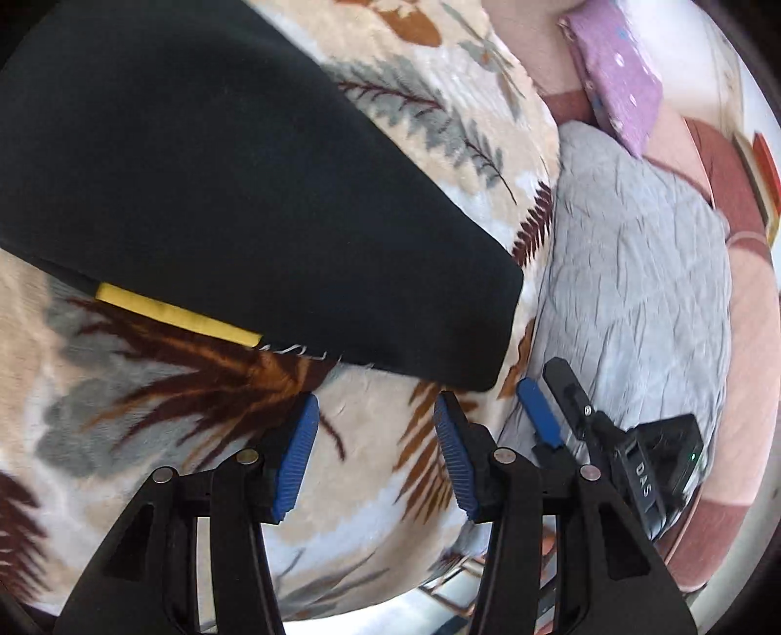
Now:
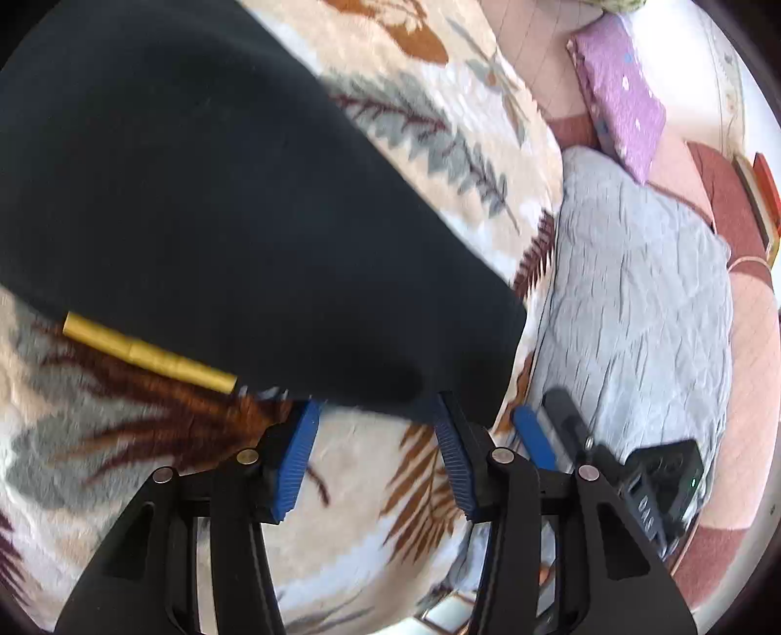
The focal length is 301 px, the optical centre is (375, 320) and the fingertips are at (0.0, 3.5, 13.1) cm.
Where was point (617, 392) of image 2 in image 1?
[616, 358]
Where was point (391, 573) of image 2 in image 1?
[403, 531]
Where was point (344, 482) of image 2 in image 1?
[359, 437]
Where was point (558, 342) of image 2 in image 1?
[558, 308]
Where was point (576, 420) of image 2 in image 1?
[575, 388]
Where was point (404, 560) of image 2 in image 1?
[416, 518]
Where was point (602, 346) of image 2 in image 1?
[600, 313]
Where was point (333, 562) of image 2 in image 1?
[349, 517]
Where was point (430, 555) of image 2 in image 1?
[440, 515]
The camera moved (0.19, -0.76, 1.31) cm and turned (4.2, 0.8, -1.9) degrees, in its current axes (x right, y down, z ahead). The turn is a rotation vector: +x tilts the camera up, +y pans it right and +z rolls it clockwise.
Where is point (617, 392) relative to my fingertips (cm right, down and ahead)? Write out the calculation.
In image 1: (616, 358)
Lens distortion: too large to triangulate
Estimated depth ~ 22.8 cm
Right of the camera ~ 24.8 cm
Down from the camera ~ 7.5 cm
Offset = (right, down, depth) - fingertips = (24.8, 7.5, 22.8) - (0.0, 3.5, 13.1) = (24.8, 4.0, 9.7) cm
Would the fingertips close on that exact spot? no
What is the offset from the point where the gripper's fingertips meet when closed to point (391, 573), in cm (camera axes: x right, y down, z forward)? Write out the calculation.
In image 1: (403, 531)
Lens distortion: too large to triangulate
Estimated depth ~ 15.3 cm
Right of the camera ~ 1.1 cm
Down from the camera ~ 17.4 cm
Offset = (right, down, depth) - fingertips = (1.1, 17.4, 15.3) - (0.0, 3.5, 13.1) = (1.1, 13.9, 2.2) cm
Would the fingertips close on that exact spot? no
